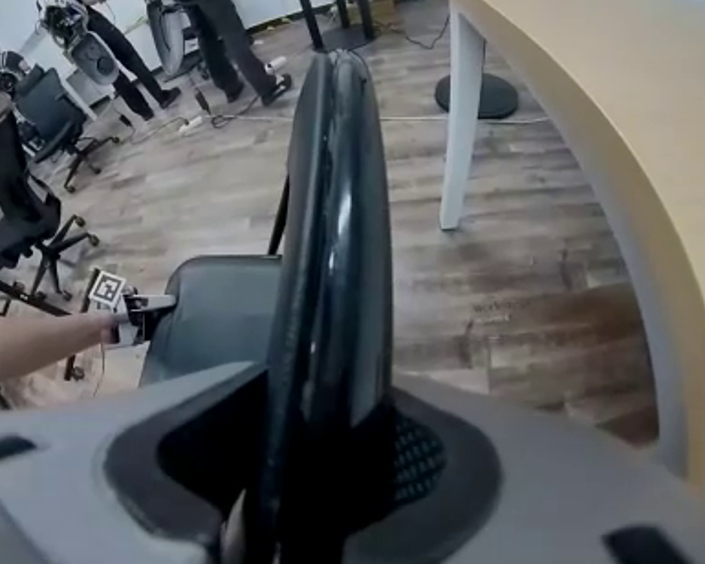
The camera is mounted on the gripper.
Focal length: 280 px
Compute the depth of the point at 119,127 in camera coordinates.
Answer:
Around 190.0 cm.
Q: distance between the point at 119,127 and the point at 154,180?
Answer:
Around 151.0 cm.
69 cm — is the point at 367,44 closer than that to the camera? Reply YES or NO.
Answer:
NO.
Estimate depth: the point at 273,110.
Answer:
Around 142.1 cm.
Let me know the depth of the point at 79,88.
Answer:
Around 208.1 cm.
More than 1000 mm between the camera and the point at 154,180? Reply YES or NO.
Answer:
YES.
